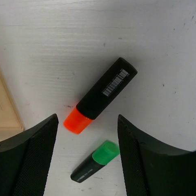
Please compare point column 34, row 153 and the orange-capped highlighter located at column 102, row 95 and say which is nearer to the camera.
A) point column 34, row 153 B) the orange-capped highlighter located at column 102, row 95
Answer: A) point column 34, row 153
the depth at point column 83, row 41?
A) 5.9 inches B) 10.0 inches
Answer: A) 5.9 inches
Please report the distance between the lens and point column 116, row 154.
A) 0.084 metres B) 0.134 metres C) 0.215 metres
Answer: C) 0.215 metres
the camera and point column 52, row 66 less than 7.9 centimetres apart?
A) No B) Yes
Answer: A) No
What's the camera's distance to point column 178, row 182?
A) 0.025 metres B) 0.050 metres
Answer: B) 0.050 metres
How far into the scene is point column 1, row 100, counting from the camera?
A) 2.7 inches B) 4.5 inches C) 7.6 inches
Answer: C) 7.6 inches
